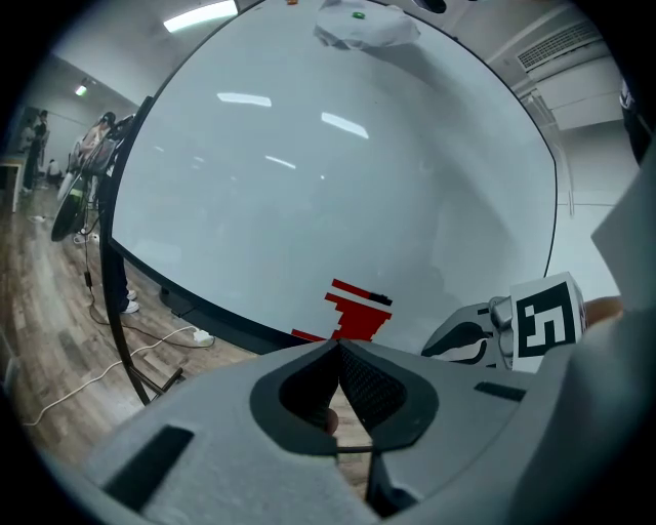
Q1. Estimate the camera's range to the spot at <431, 215>. Give it in millimeters. No need to be exact. Digits only.
A1. 198

Q2. Give the 3D distance separating the red drawing at <353, 312> and the spot at <342, 317>. Give it in millimeters. No need to be exact. Digits only.
A2. 16

Q3. So how far is the spot at <371, 230> from the spot at <431, 215>? Give it in millimeters. No need to be exact. Digits only.
A3. 95

Q4. Between the spot at <255, 348> and the spot at <326, 238>, what's the distance? Give it in millimeters. No need to be exact. Digits only.
A4. 174

Q5. Along the viewing direction, how far away is the red drawing at <353, 312>? Give it in millimeters. No need to be exact. Digits only.
A5. 214

Q6. Looking at this photo, what's the depth of the spot at <385, 265>? Give it in millimeters. No need to be exact. Digits only.
A6. 205

